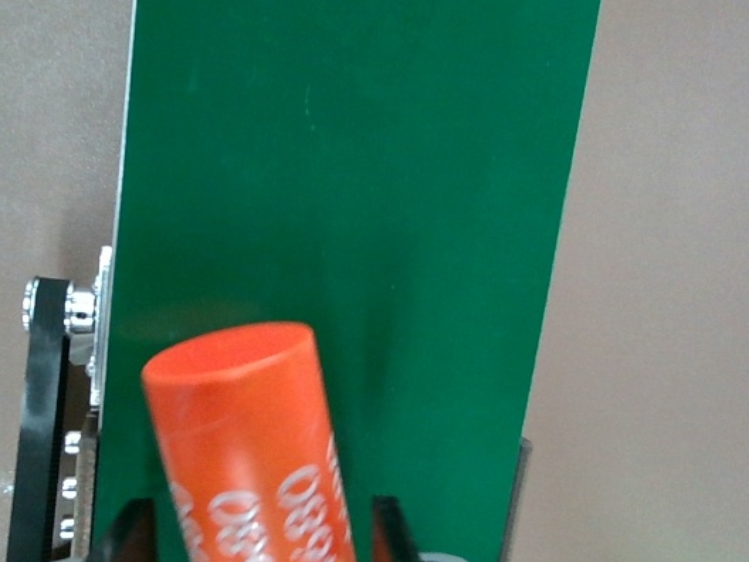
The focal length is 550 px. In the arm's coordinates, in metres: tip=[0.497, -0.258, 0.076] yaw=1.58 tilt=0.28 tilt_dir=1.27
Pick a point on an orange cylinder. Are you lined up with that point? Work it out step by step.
Orange cylinder: at (253, 486)
Going straight down, the gripper lands at: (265, 523)
Error right in the image ~ -0.008 m
Error up in the image ~ 0.028 m
Image right, in the arm's axes = (cos(yaw), sin(yaw)) = (cos(1.58), sin(1.58)) = (-0.009, 1.000)
Image up, in the arm's axes = (-sin(yaw), cos(yaw)) = (-1.000, -0.009)
Move = error right * image right + error up * image up = -0.008 * (-0.009, 1.000) + 0.028 * (-1.000, -0.009) = (-0.028, -0.008) m
New position = tip + move = (0.497, -0.258) + (-0.028, -0.008) = (0.469, -0.266) m
Distance to move = sqrt((-0.028)**2 + (-0.008)**2) = 0.029 m
Lined up (within 0.02 m)? 0.029 >= 0.02, so no
